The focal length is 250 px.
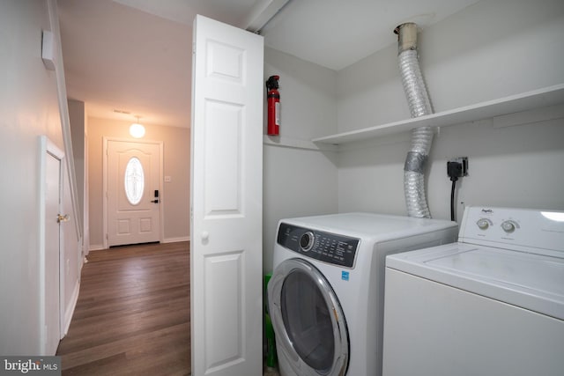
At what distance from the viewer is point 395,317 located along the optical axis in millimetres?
881

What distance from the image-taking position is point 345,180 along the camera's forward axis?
2.17m

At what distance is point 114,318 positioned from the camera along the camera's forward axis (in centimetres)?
226

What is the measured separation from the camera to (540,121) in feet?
3.88

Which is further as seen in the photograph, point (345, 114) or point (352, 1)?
point (345, 114)

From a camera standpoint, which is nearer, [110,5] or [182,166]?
[110,5]

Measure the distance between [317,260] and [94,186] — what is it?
16.5ft

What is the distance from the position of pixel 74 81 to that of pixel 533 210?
4.25 m

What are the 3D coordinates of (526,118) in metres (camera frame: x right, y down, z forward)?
(1.19, -0.34, 1.22)

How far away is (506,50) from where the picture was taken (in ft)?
4.25

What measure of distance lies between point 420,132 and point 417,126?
0.07m

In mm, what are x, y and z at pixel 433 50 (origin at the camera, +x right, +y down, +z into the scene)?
(958, -872, 1590)

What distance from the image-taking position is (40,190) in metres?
1.35

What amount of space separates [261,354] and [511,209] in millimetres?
1551

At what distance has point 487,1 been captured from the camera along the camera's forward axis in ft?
4.44

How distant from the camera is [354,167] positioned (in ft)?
6.86

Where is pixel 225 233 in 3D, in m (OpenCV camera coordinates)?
(-0.33, 0.27, 1.46)

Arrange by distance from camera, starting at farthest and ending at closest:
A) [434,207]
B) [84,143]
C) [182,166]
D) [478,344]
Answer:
1. [182,166]
2. [84,143]
3. [434,207]
4. [478,344]

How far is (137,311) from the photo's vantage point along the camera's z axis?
93.9 inches

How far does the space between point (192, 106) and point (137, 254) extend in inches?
152

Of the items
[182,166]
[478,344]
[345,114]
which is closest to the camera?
[478,344]

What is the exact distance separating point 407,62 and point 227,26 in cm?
110

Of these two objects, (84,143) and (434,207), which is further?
(84,143)
